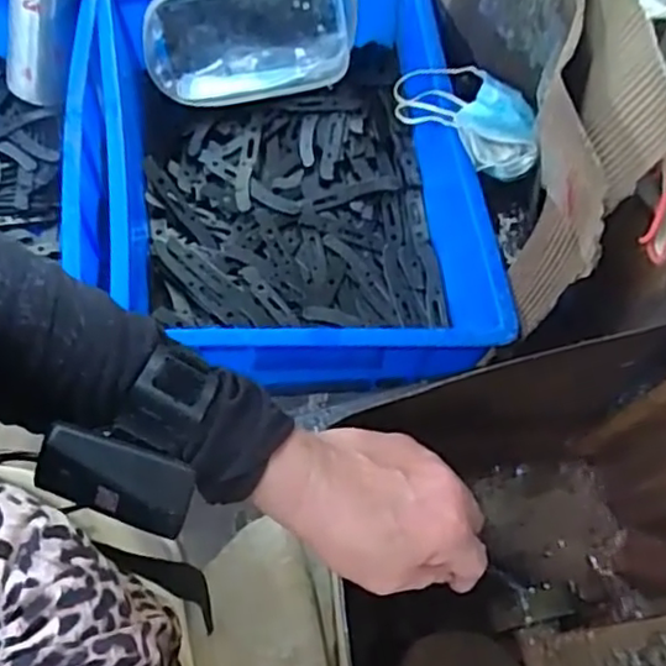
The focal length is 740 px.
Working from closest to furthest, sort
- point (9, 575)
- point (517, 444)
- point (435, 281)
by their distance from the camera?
1. point (9, 575)
2. point (517, 444)
3. point (435, 281)

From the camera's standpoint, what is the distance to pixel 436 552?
372 mm

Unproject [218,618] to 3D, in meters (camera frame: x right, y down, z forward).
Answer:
(-0.086, 0.211, 0.517)

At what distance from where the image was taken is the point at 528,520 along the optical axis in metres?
0.604

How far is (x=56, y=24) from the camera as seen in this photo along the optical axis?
2.286ft

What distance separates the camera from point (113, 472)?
31.3 centimetres

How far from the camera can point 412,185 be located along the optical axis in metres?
0.728

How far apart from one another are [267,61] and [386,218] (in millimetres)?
189

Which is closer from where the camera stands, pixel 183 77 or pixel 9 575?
pixel 9 575

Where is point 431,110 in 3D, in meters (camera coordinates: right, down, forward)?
(0.078, -0.178, 0.632)

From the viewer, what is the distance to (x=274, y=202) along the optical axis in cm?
70.9

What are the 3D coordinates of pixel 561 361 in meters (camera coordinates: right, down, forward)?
(0.134, 0.020, 0.451)

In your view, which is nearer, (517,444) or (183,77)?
(517,444)

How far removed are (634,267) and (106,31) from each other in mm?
512

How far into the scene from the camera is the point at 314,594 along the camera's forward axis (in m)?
0.499

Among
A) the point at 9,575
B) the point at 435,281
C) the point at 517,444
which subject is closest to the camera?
the point at 9,575

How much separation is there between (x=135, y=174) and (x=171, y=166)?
0.036m

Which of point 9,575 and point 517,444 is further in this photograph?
point 517,444

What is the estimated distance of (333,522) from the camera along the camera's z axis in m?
0.360

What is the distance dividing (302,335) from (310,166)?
0.264 meters

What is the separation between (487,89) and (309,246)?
0.201 metres

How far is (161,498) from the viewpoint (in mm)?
313

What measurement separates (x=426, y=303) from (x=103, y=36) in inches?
15.67
